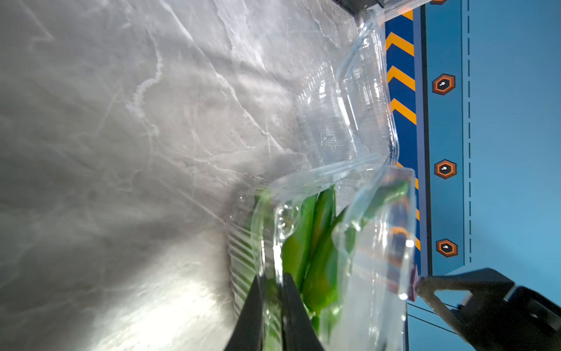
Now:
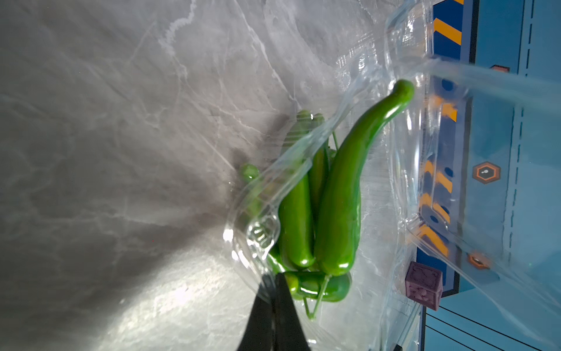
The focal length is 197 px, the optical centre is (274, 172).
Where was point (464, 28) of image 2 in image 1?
[415, 42]
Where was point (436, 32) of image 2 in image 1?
[392, 45]
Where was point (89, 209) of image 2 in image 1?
[62, 291]
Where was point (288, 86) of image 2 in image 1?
[260, 122]
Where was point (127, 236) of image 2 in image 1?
[106, 308]
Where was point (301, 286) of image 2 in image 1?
hidden
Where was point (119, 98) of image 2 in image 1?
[88, 171]
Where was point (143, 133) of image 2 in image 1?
[116, 200]
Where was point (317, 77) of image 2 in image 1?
[287, 107]
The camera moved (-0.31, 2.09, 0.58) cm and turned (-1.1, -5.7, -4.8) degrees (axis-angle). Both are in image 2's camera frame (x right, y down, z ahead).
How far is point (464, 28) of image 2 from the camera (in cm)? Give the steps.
Same point in image 1: (415, 42)
Lens distortion: small, but non-square pixels can throw off triangulation
Estimated depth ≈ 46.3 cm
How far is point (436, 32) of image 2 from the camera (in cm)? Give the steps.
Same point in image 1: (392, 45)
Lens distortion: small, but non-square pixels can throw off triangulation
Estimated depth ≈ 49.8 cm
